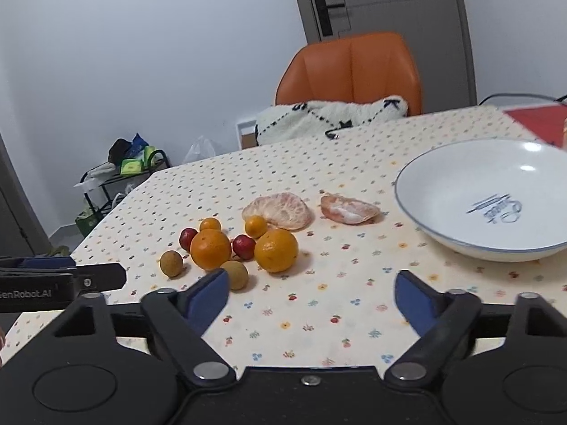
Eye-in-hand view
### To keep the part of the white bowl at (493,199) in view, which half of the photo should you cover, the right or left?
left

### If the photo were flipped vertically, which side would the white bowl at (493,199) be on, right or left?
right

